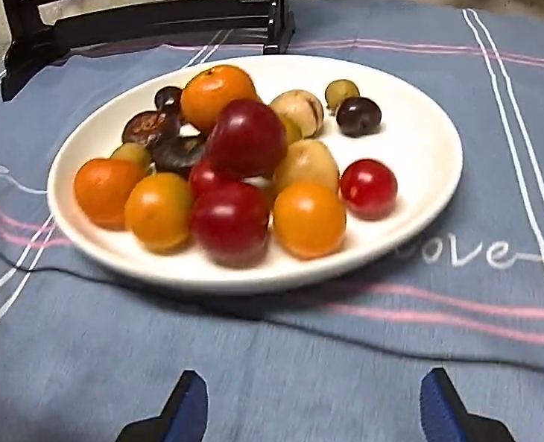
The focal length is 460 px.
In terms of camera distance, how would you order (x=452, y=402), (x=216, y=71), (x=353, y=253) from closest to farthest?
(x=452, y=402), (x=353, y=253), (x=216, y=71)

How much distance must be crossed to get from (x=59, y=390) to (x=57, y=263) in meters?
0.082

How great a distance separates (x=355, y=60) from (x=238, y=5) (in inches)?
6.08

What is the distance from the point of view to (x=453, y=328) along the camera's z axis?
7.35 inches

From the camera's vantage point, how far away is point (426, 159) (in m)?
0.268

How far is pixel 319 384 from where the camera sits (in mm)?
176

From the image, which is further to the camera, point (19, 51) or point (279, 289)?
point (19, 51)

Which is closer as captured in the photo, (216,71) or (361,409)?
(361,409)

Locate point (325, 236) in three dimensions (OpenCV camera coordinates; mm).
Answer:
(25, 7, 212)

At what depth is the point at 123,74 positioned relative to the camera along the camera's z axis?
45.7 centimetres

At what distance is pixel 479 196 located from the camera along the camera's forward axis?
0.837 feet

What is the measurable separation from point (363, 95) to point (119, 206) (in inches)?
7.82

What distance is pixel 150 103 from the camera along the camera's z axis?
1.141ft

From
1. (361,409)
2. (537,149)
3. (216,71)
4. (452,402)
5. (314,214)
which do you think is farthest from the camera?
(537,149)

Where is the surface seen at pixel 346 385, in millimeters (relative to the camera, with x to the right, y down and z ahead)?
(29, 66, 174)

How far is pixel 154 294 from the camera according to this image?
0.224 meters

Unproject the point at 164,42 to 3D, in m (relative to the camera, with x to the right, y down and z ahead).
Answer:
(-0.136, -0.221, 0.529)

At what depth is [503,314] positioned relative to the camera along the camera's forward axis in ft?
0.615

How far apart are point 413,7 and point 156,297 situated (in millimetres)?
515

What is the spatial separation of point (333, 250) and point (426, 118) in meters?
0.132

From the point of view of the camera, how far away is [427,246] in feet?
0.753

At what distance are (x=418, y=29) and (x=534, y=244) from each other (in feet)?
1.125

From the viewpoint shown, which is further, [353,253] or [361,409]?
[353,253]
